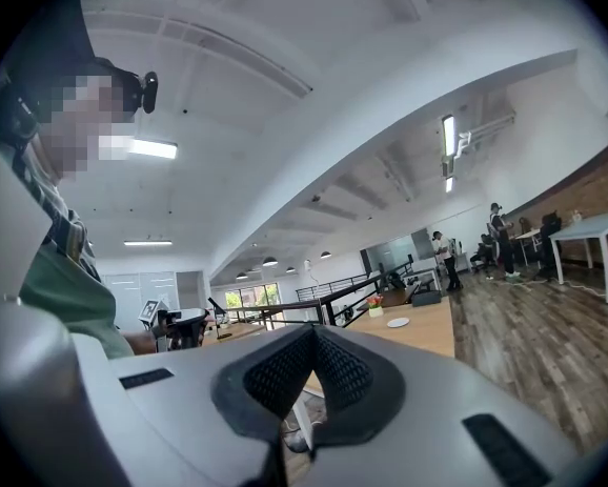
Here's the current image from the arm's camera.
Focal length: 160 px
- Depth to the plate at pixel x=397, y=324, please. Write numbers in words.
- three feet
- Distance of the point at x=434, y=312 from the lens? Write numbers in words.
- three feet
- How far are the plate at pixel x=397, y=324 and the point at x=313, y=173 from each other? Write numbers in words.
- five feet
- Please verify whether the lens is less than 10 feet from the point at x=281, y=142. (Y/N)
- Y
- How far away does the point at x=430, y=125 sit from the point where this was shot? Write numbers in words.
- seven feet
